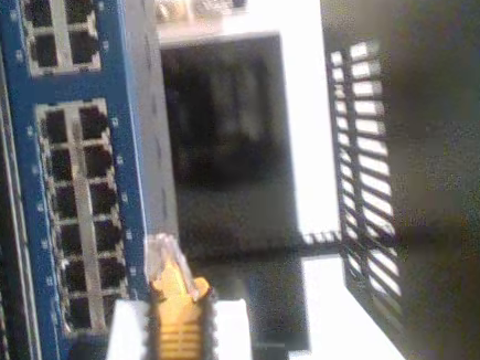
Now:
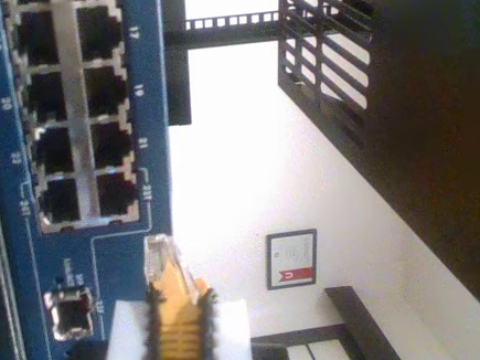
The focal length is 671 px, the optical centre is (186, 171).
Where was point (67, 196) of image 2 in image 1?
[83, 310]
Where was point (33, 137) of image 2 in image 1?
[61, 267]
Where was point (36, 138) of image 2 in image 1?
[63, 268]
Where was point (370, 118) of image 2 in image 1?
[403, 304]
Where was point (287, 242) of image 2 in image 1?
out of view
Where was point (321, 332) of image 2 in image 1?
out of view
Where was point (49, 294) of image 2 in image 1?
out of view
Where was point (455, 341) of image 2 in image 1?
out of view
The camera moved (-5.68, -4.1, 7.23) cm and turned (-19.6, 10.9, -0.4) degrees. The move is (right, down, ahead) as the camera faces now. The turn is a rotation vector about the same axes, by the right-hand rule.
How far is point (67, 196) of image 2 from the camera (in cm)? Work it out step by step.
Same point in image 1: (83, 310)
Lens distortion: small
With the camera's turn undone = (83, 310) rotated by (19.6, -10.9, 0.4) degrees = (-53, 77)
Shift in x = -53 - 67 = -120 px
Pixels from centre = -53 - 186 = -239 px
Depth = (focal length × move right - pixels from centre × move ahead) / shift = (671 × (-5.68) - (-239) × 7.23) / (-120) = (-3811.28 - (-1727.97)) / (-120) = -2083.31 / (-120) = 17.4 cm
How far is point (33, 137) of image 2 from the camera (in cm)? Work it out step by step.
Same point in image 1: (61, 267)
Lens distortion: small
With the camera's turn undone = (61, 267) rotated by (19.6, -10.9, 0.4) degrees = (-81, 32)
Shift in x = -81 - 33 = -114 px
Pixels from centre = -81 - 186 = -267 px
Depth = (focal length × move right - pixels from centre × move ahead) / shift = (671 × (-5.68) - (-267) × 7.23) / (-114) = (-3811.28 - (-1930.41)) / (-114) = -1880.87 / (-114) = 16.5 cm
